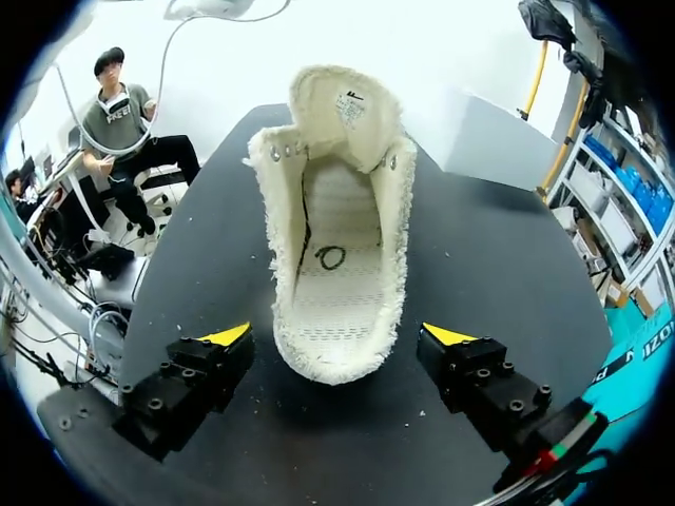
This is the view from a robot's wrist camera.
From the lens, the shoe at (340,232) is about 196 millimeters away.
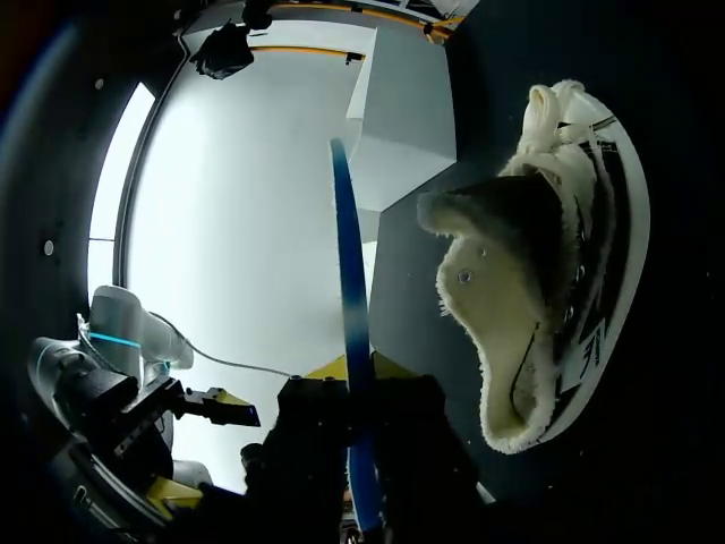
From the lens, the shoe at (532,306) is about 65 millimeters away.
